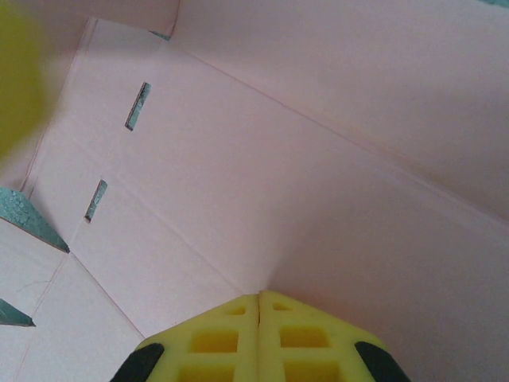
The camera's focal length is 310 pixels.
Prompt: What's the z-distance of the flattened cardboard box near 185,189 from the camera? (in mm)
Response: ~114 millimeters

